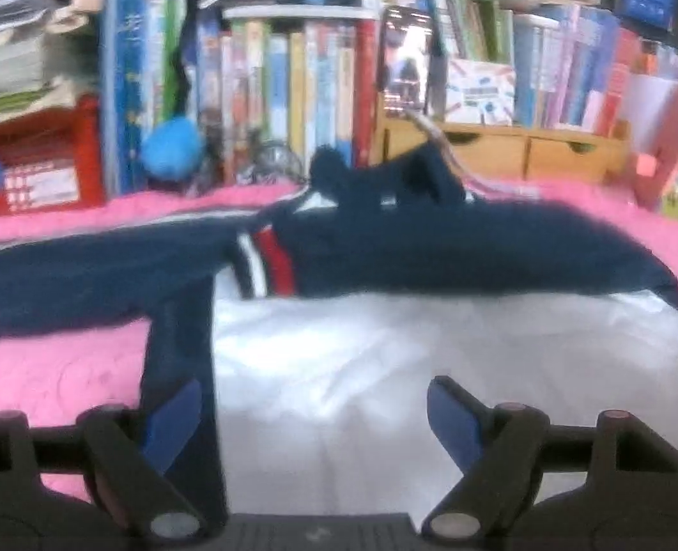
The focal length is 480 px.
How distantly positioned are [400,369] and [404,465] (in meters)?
0.073

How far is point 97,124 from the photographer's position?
0.487 meters

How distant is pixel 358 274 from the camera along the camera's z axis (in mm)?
350

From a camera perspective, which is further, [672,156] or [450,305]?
[672,156]

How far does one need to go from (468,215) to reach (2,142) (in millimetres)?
533

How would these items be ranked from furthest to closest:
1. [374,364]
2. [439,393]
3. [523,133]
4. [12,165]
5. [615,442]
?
[523,133]
[12,165]
[374,364]
[439,393]
[615,442]

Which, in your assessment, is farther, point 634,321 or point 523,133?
point 523,133

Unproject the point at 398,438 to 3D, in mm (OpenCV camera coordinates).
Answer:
(29, 78, 219)

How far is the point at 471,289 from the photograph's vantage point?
357 mm

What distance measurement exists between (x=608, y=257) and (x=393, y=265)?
234 mm

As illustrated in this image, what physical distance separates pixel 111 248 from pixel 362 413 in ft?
0.902

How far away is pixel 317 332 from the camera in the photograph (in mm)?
298

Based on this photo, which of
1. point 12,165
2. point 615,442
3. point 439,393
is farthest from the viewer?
point 12,165

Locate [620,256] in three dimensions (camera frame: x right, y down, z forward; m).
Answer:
(0.284, -0.018, 0.423)

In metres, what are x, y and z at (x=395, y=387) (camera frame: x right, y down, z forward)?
(0.031, 0.060, 0.252)

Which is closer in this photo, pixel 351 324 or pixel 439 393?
pixel 439 393

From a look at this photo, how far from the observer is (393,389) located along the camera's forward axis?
251 millimetres

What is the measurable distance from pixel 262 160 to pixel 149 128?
14.7 cm

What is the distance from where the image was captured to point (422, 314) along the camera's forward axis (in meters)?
0.324

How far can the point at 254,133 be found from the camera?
59.6 centimetres

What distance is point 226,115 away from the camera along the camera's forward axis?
22.58 inches

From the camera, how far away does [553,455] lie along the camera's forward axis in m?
0.084

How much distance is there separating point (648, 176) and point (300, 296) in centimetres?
62.0
